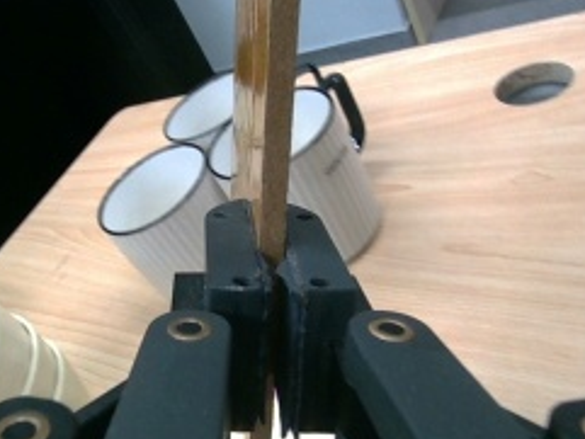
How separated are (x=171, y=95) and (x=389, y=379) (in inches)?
70.90

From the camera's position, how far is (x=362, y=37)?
171.3 cm

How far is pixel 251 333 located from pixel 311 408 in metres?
0.015

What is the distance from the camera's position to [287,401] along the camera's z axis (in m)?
0.084

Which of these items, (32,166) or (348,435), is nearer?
(348,435)

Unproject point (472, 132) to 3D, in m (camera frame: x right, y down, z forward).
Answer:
(0.125, -0.063, 0.397)

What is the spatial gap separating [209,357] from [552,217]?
0.978 ft

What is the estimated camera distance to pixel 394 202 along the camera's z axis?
1.249ft

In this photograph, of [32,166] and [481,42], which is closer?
[481,42]

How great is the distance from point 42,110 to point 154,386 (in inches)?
66.54

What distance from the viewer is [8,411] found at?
0.182ft

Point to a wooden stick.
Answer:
(265, 66)

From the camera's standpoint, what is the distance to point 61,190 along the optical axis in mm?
645

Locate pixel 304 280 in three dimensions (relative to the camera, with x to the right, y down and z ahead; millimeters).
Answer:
(2, 9, 81)

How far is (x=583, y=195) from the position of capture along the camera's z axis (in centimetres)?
32.2

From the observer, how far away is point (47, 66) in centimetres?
153.0

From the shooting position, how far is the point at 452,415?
59 mm

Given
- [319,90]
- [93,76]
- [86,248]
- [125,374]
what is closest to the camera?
[319,90]
